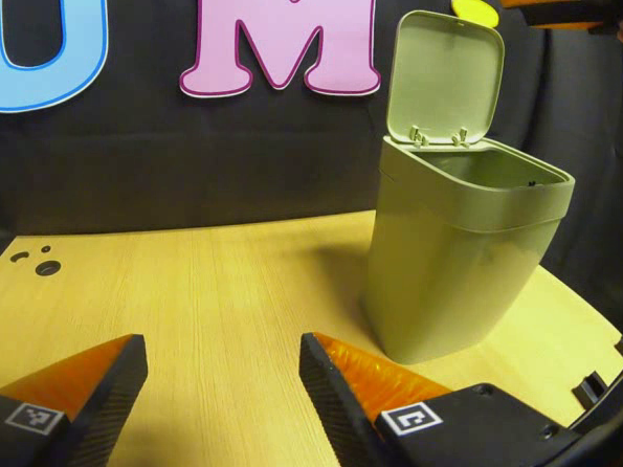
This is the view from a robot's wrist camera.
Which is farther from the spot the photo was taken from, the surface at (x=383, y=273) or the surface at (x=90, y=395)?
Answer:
the surface at (x=383, y=273)
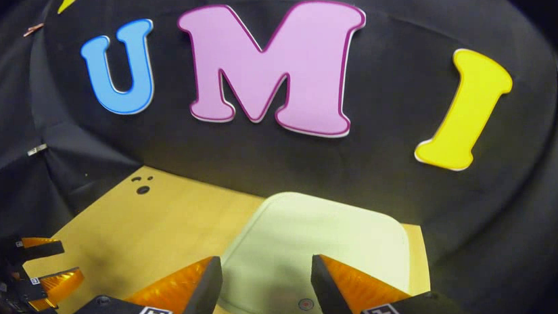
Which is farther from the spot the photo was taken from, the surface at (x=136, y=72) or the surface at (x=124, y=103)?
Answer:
the surface at (x=124, y=103)
